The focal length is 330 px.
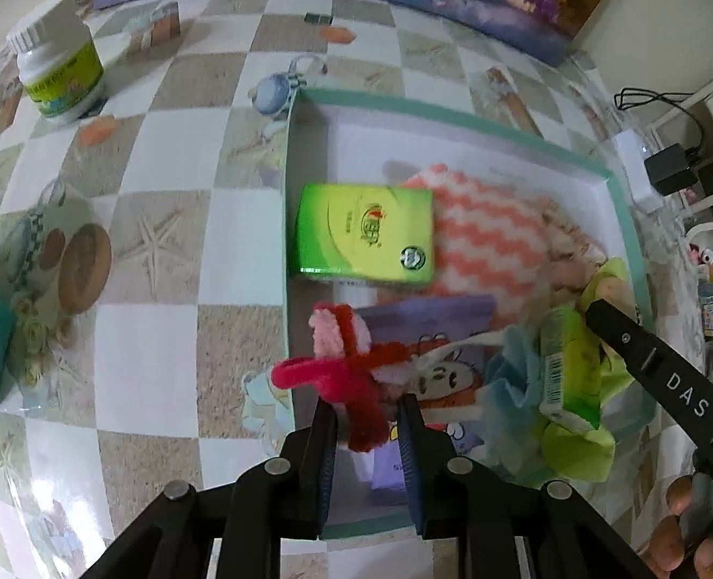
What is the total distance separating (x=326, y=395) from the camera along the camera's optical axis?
105mm

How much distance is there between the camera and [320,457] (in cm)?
8.0

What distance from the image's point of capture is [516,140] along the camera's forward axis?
8.36 inches

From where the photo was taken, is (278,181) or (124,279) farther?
(278,181)

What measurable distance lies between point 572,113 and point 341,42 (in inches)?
10.72

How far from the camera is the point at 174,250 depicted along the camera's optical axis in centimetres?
15.8

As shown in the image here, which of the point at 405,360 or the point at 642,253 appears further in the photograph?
the point at 642,253

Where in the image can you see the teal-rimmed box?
(452, 116)

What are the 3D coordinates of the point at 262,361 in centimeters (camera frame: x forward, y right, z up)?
(15.6, -4.7, -3.5)

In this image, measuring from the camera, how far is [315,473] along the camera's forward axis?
0.073 m

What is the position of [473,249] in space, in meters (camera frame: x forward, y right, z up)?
(0.151, 0.056, 0.020)

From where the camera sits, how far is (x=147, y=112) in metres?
0.172

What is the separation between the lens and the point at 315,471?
74 millimetres

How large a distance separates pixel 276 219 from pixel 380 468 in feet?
0.458

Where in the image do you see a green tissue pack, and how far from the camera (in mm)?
[365,235], 145 mm

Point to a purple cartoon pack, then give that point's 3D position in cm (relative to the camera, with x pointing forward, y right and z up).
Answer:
(436,326), at (13.3, 3.3, -1.5)

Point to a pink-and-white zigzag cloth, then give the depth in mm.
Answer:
(483, 241), 149 mm

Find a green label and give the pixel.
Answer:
(55, 72)

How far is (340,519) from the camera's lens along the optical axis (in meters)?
0.137

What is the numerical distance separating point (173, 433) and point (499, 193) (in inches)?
8.21

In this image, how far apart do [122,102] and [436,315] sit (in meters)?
0.260
